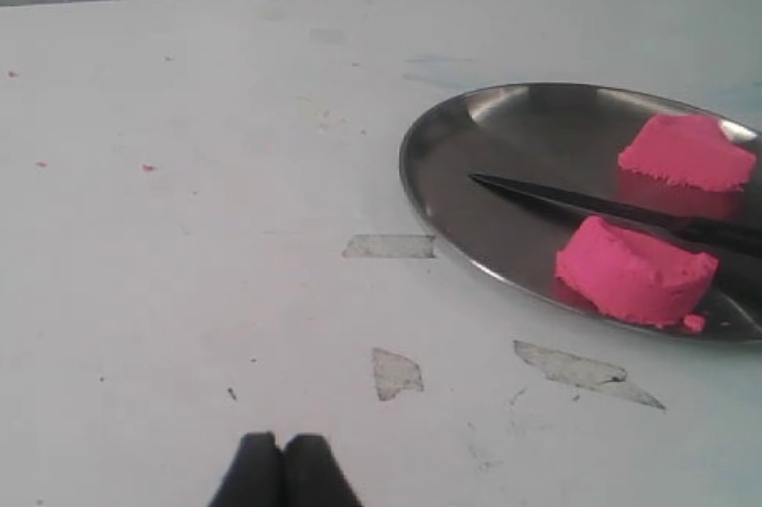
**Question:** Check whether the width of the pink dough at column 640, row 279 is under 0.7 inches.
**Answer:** no

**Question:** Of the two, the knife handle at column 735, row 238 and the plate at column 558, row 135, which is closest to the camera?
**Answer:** the knife handle

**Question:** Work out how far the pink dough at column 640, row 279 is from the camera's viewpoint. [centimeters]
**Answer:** about 36.7 centimeters

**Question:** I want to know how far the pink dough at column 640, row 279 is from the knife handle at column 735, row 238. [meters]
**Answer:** about 0.079 meters

